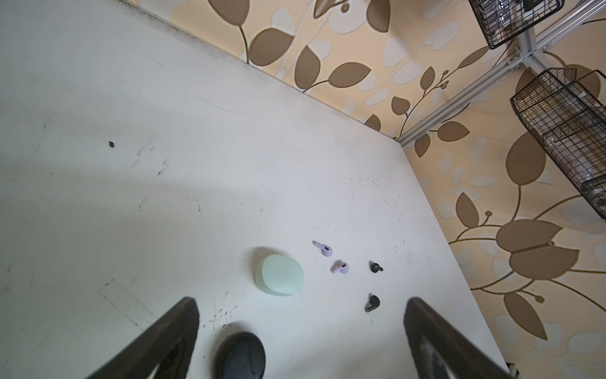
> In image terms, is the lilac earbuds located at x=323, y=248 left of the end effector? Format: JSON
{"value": false}
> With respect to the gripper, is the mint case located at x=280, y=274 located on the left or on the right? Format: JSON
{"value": "left"}
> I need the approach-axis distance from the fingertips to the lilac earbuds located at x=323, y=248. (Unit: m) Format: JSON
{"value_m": 0.192}
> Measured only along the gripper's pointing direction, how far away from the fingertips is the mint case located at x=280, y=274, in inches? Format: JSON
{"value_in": 4.7}
